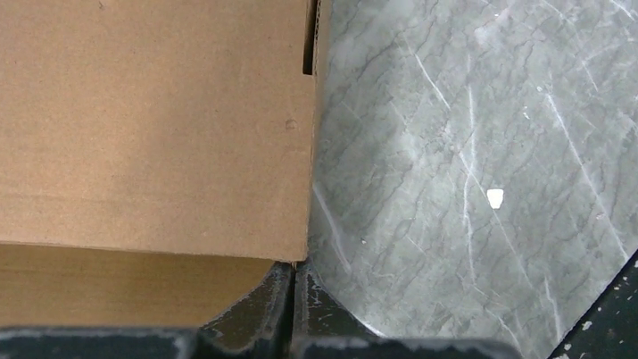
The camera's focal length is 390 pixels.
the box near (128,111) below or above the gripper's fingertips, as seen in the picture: Above.
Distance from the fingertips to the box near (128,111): 7.8 cm.
